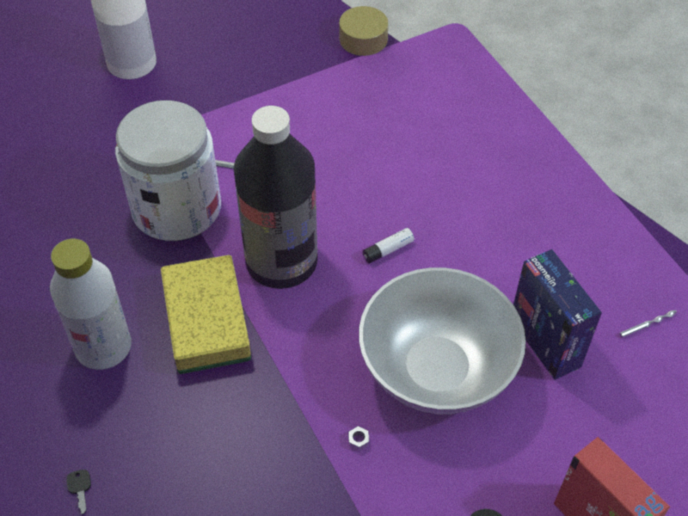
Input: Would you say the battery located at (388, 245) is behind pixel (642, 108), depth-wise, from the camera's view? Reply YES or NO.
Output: NO
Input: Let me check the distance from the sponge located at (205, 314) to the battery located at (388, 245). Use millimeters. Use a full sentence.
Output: The battery located at (388, 245) lies at a distance from the sponge located at (205, 314) of about 187 mm.
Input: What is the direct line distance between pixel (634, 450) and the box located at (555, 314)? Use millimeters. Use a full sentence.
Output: Measured in 3D, the distance from pixel (634, 450) to the box located at (555, 314) is 134 mm.
